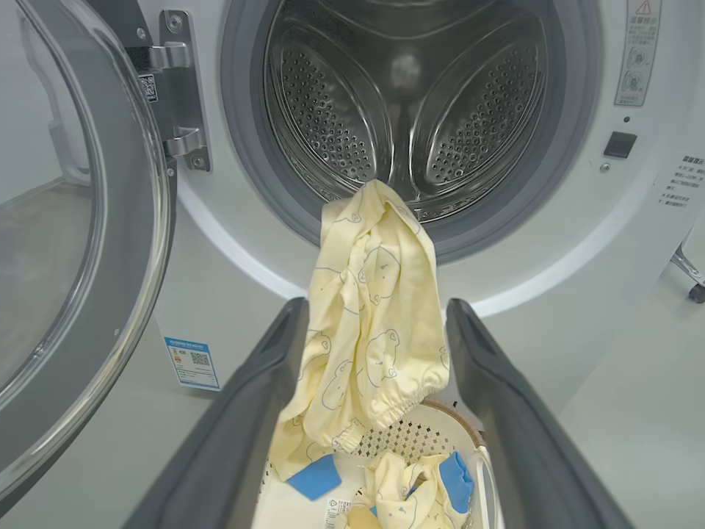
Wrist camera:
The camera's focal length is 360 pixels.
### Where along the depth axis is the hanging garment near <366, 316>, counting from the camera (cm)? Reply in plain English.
Measured from the camera, the hanging garment near <366, 316> is 41.9 centimeters away.

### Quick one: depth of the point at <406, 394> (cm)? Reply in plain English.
The camera is separated from the point at <406, 394> by 42.5 centimeters.

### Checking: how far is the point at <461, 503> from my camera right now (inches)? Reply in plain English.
Along the camera's viewing axis, the point at <461, 503> is 15.6 inches out.

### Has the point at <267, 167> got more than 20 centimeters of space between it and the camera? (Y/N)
Y.

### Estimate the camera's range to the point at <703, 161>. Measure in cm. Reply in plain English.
Measured from the camera, the point at <703, 161> is 27.7 centimeters away.

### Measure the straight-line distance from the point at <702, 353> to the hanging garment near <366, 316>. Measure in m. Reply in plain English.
The real-world distance between the point at <702, 353> and the hanging garment near <366, 316> is approximately 0.853 meters.

